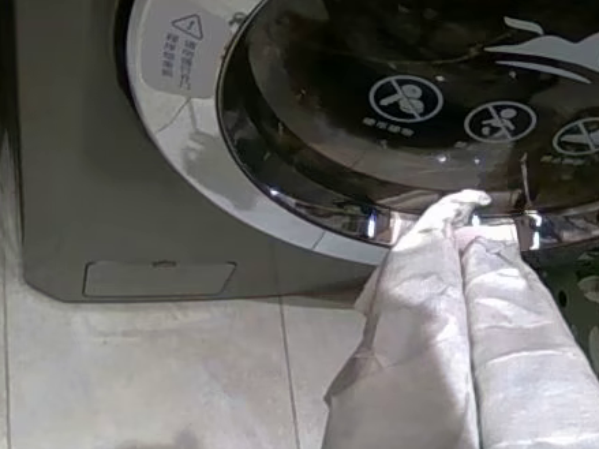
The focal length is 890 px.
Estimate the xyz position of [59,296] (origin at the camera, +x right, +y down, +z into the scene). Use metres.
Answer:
(-0.290, 0.089, 1.105)

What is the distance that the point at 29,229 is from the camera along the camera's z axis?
92.8 cm

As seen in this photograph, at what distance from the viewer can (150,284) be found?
108.6 centimetres

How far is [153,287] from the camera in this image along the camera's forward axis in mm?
1098

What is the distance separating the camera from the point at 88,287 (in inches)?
42.01

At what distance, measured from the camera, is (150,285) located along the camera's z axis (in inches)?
43.17

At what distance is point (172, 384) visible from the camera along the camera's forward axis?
3.720 ft

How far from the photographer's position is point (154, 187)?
0.864 m

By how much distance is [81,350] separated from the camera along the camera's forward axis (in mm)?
1126

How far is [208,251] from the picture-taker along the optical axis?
1022 mm
